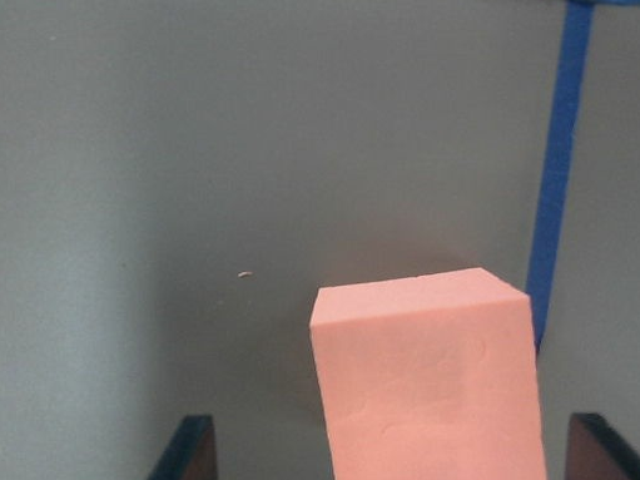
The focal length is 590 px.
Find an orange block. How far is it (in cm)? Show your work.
Position in the image: (425, 359)
Endpoints: (324, 406), (535, 378)
Size in the image = √((535 - 324)² + (406 - 378)²) = 213 px
Real size ≈ 4.4 cm
Depth = focal length · real size / size in the image = 590 · 4.4 / 213 = 12.2 cm
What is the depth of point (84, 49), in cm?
16.9
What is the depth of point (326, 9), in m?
0.166
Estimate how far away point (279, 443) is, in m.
0.194
